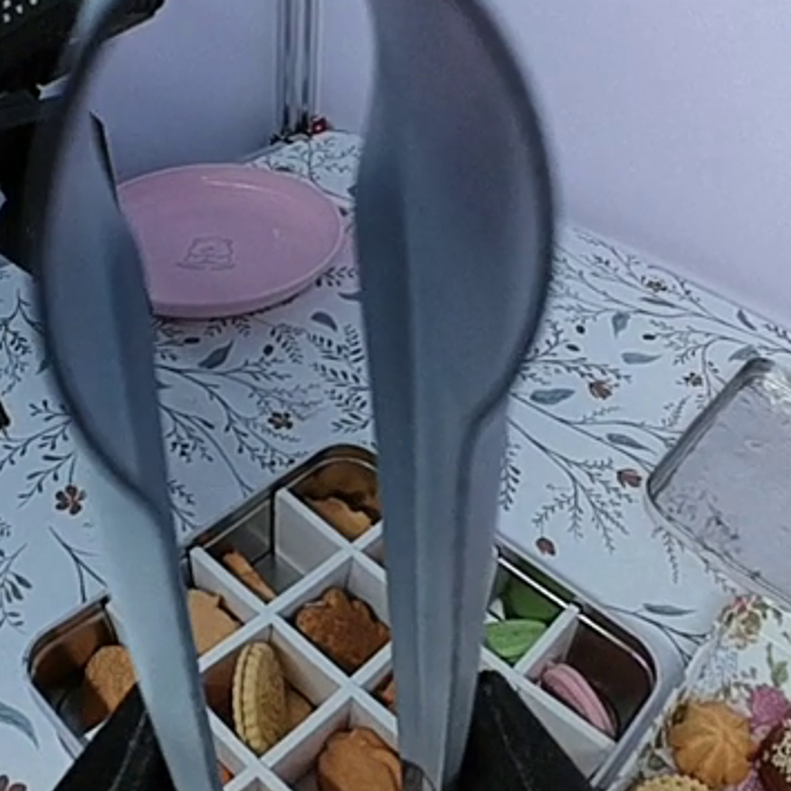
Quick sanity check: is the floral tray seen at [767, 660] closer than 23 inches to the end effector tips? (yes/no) Yes.
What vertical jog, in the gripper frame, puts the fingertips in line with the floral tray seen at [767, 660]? Down by 7.4 inches.
